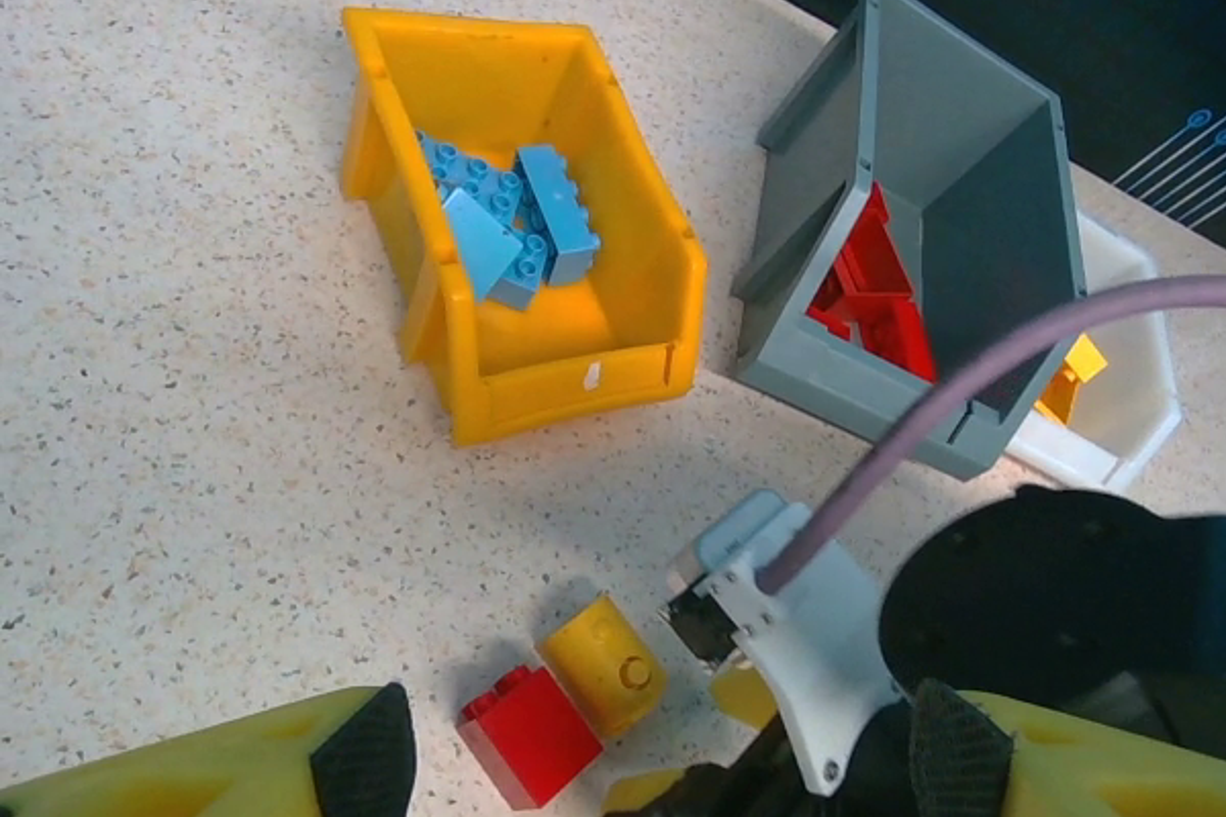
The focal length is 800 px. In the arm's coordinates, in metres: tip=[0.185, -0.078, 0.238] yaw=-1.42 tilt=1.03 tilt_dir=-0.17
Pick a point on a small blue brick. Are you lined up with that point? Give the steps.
Small blue brick: at (487, 246)
Going straight down, the gripper lands at: (362, 807)
Gap right in the picture ≈ 0.006 m
Gap up in the picture ≈ 0.214 m
Picture right, in the arm's axes = (cos(yaw), sin(yaw)) = (cos(-1.42), sin(-1.42)) = (0.150, -0.989)
Picture up, in the arm's axes = (-sin(yaw), cos(yaw)) = (0.989, 0.150)
Move = gap right × picture right + gap up × picture up = 0.006 × (0.150, -0.989) + 0.214 × (0.989, 0.150) = (0.213, 0.026) m
Target = tip + move = (0.185, -0.078) + (0.213, 0.026) = (0.398, -0.052) m
Distance to move = √(0.213² + 0.026²) = 0.215 m
Lined up (within 0.02 m)? 0.215 ≥ 0.02, so no
